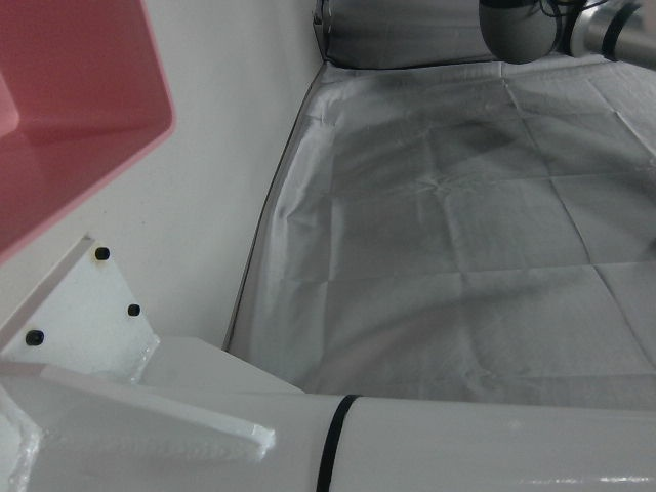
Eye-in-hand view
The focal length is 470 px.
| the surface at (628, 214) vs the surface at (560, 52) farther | surface at (560, 52) |
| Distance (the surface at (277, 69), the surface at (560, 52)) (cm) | 49.2 |
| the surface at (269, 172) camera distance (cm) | 79.4 |
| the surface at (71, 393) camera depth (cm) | 23.1 |
